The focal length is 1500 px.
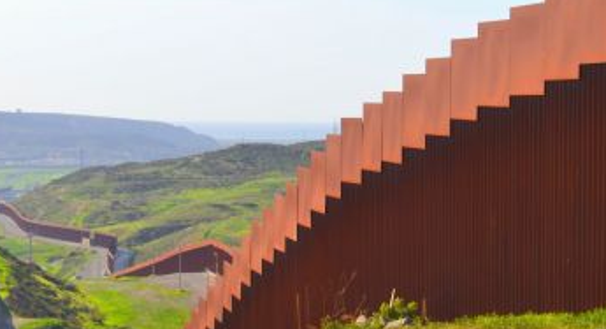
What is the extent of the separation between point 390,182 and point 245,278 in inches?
378

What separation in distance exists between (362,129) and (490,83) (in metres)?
5.74

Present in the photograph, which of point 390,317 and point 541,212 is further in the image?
point 390,317

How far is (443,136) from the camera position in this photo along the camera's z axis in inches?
992

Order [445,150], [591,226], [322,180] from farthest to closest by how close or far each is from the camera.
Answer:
1. [322,180]
2. [445,150]
3. [591,226]

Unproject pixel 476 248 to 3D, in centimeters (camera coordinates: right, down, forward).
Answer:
(278, 135, 2396)

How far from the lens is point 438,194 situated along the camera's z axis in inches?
1000

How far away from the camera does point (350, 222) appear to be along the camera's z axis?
2908 cm

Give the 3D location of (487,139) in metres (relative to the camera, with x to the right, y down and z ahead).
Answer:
(2.91, -0.39, 23.65)

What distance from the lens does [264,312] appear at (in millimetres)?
34223

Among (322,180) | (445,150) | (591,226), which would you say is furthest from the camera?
(322,180)

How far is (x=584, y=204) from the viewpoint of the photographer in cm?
2105

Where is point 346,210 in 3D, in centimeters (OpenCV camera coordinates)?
(86, 89, 2932)

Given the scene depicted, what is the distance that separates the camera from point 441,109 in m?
25.3

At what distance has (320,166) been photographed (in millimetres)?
31118

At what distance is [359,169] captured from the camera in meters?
28.8

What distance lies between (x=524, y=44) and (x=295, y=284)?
11030 mm

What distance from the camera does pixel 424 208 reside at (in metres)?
25.9

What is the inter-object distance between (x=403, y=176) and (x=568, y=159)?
5762 mm

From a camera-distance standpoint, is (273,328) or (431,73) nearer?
(431,73)

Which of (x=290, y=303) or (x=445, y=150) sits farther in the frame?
(x=290, y=303)

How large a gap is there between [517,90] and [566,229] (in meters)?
2.43

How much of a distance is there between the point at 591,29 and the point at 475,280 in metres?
5.04
